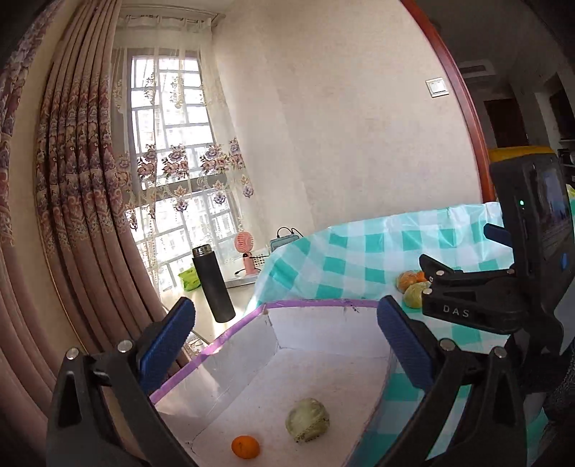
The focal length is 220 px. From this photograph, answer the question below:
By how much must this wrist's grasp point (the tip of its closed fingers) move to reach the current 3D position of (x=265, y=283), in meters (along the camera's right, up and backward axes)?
(-0.045, -0.064, -0.323)

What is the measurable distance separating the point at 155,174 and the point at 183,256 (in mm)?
560

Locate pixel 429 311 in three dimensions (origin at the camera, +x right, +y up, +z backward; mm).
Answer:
(108, -57, -136)

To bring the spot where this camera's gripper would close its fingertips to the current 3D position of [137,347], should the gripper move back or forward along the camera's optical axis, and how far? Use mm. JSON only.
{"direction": "back", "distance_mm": 66}

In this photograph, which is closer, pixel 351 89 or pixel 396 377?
pixel 396 377

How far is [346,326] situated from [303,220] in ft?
2.534

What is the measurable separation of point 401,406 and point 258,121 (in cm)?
125.1

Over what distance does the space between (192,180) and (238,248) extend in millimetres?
504

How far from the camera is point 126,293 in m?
0.580

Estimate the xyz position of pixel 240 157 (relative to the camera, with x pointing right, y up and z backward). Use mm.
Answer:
(-265, 453, -1192)

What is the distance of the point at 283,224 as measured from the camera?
119.4cm

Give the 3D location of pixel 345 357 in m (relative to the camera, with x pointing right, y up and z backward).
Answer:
(0.107, -0.222, -0.354)

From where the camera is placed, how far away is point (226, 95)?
113.0cm

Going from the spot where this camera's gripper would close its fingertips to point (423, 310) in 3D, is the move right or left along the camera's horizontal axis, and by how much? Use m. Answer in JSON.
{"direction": "right", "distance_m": 0.106}

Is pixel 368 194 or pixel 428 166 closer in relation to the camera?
pixel 428 166

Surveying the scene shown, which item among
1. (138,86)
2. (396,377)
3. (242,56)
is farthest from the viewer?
(242,56)

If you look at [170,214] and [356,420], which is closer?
[356,420]

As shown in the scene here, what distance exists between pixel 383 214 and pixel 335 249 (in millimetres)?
565

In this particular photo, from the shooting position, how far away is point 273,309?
0.412 meters

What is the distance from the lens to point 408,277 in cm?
48.2

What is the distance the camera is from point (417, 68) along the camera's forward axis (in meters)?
0.654

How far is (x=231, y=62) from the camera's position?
3.370 ft

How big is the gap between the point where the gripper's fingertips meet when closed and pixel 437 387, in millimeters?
99

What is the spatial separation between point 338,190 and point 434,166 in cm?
53.8

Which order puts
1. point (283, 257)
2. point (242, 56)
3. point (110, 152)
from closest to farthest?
1. point (283, 257)
2. point (110, 152)
3. point (242, 56)

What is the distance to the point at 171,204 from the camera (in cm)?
100.8

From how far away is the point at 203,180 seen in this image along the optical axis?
1.151 metres
